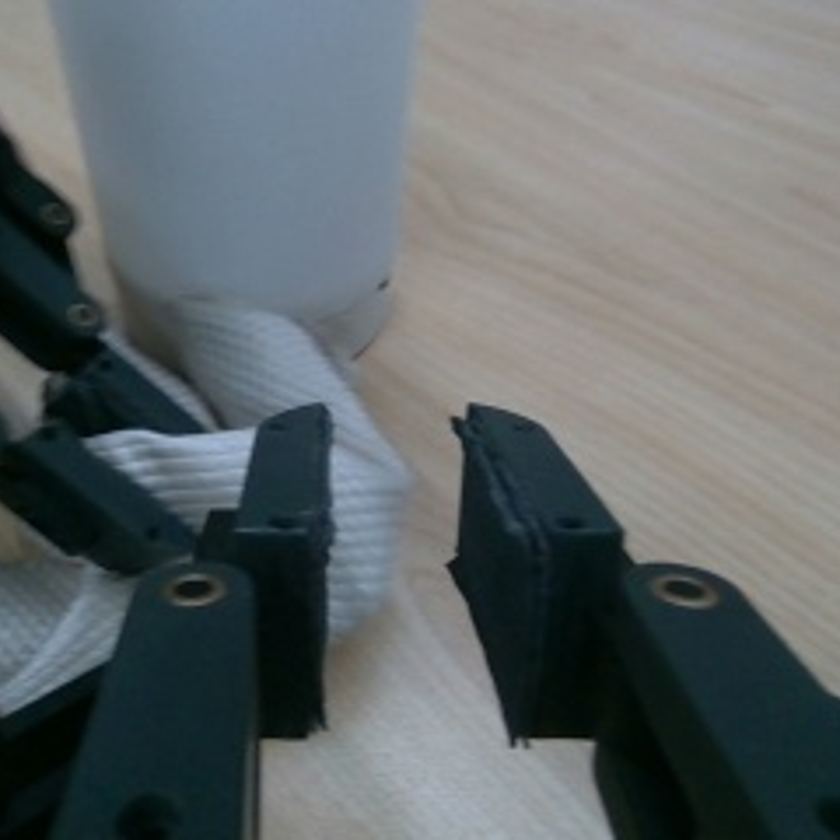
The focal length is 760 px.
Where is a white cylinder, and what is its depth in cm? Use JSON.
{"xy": [243, 96], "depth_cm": 15.0}
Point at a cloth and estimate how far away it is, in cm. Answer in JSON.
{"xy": [36, 610], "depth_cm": 16.7}
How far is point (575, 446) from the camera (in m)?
0.204
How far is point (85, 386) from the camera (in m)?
0.151
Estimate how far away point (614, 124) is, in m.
0.312
